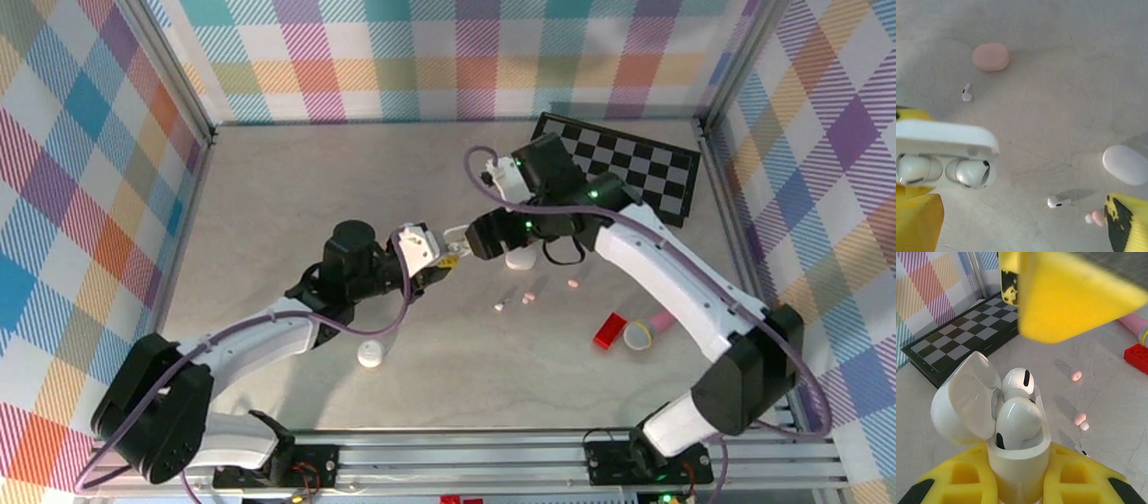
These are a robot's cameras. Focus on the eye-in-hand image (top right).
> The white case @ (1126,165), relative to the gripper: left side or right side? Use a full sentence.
To bring the tool in line with the white case @ (1126,165), nudge it right.
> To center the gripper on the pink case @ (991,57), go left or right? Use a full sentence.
With respect to the fingers, the pink case @ (991,57) is located on the left.
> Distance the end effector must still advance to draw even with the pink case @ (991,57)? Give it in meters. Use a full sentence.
The along-axis distance from the fingertips to the pink case @ (991,57) works out to 0.274 meters.
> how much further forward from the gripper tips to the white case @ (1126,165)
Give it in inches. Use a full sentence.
In the pointing direction, the distance still to close between the jaws and the white case @ (1126,165) is 5.7 inches.
